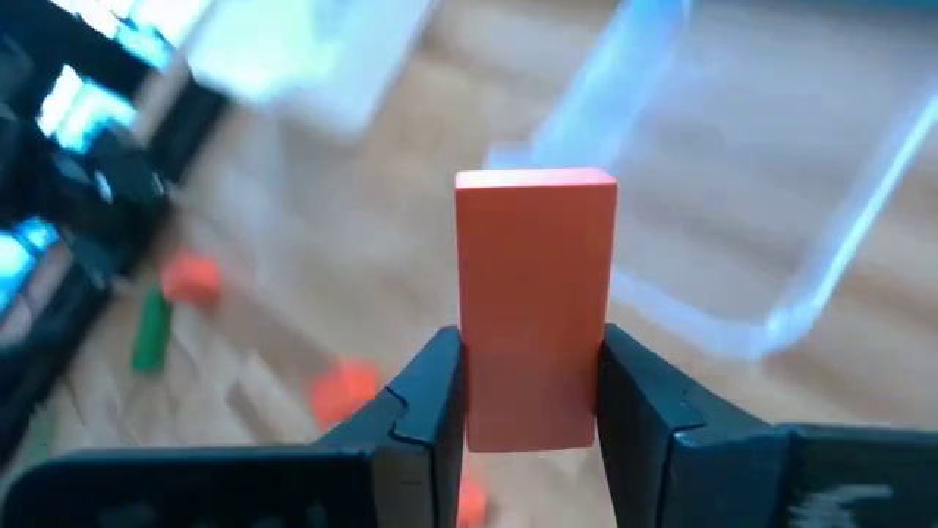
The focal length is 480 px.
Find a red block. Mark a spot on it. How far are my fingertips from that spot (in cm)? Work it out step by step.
Where the fingertips would meet: pixel (522, 346), depth ≈ 10.9 cm
Red block: pixel (535, 214), depth ≈ 8.7 cm
Forward = object depth - fingertip depth = 8.7 - 10.9 = -2.2 cm
Right of the fingertips ≈ 0.0 cm
Down from the fingertips ≈ -2.8 cm
Distance = √(forward² + right² + down²) = √((-2.2)² + 0.0² + (-2.8)²) = 3.6 cm
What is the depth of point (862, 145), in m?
0.230
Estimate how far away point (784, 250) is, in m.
0.232
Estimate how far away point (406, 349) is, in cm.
31.4
